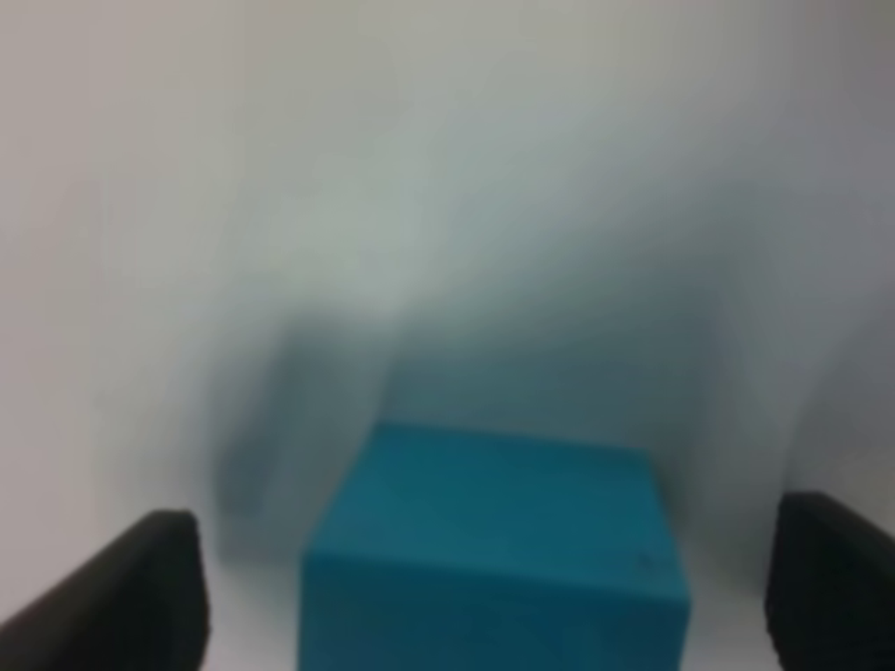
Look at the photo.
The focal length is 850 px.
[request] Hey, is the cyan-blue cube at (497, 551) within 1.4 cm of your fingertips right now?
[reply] No.
